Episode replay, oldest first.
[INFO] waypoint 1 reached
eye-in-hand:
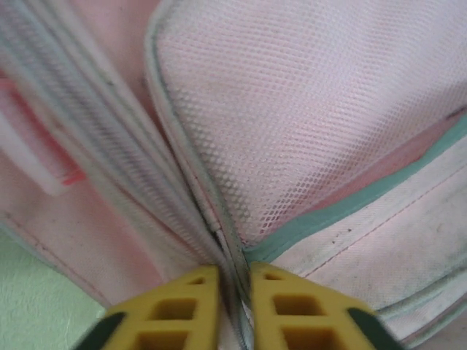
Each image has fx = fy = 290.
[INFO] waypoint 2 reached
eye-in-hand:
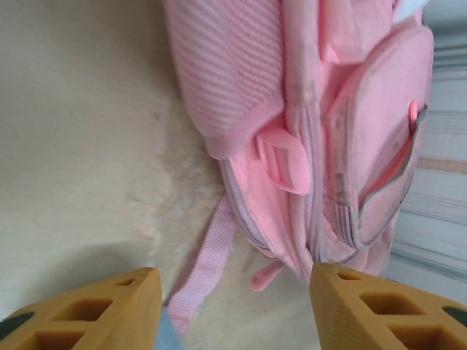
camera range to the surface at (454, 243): 604 millimeters
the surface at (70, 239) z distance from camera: 131 millimeters
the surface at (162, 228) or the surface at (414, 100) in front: the surface at (162, 228)
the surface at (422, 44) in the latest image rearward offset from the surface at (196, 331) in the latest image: 44 millimeters
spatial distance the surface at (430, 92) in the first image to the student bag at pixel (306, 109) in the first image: 64 millimeters
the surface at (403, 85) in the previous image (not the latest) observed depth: 111 millimeters
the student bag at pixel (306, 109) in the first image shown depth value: 94 millimeters
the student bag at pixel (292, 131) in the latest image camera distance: 138 millimeters
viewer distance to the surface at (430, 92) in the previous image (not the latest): 117 millimeters
